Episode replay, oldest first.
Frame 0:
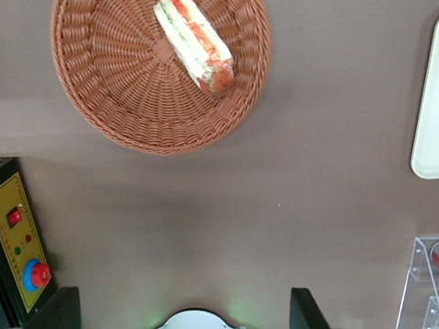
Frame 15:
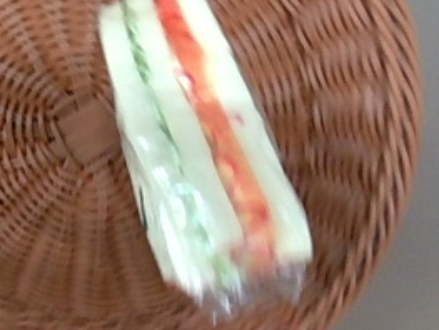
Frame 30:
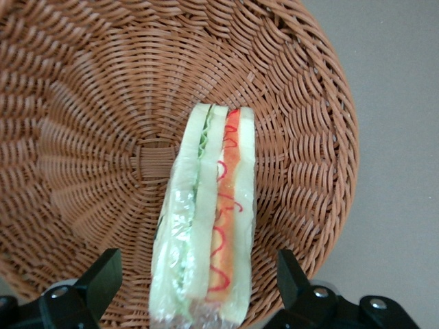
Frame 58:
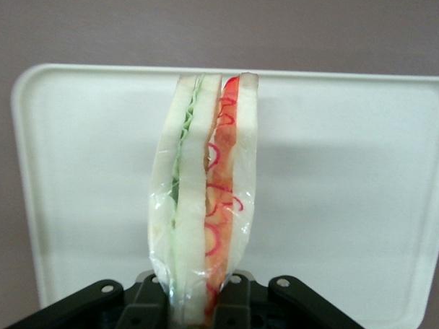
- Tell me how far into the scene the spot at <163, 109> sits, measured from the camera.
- approximately 23.5 centimeters
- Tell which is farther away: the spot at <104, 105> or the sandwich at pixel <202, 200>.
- the spot at <104, 105>
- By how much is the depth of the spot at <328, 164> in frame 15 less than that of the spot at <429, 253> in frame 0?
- 33.3 centimeters
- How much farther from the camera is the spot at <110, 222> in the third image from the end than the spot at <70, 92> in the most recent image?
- 10.1 centimeters
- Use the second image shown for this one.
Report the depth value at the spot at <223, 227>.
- approximately 22.5 centimeters
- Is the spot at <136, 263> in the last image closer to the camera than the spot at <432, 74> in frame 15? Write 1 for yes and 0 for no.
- 1
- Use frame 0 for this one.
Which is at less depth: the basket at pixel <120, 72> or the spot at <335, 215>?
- the basket at pixel <120, 72>
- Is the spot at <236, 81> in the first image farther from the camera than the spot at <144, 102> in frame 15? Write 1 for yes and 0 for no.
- 1
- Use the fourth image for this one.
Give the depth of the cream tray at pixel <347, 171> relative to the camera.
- approximately 25.6 centimeters
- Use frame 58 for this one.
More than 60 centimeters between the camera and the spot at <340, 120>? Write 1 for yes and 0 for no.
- 0
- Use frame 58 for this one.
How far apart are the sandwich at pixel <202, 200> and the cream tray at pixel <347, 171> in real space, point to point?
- approximately 18.8 centimeters
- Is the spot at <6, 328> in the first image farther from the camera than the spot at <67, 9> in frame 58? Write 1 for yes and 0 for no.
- 1
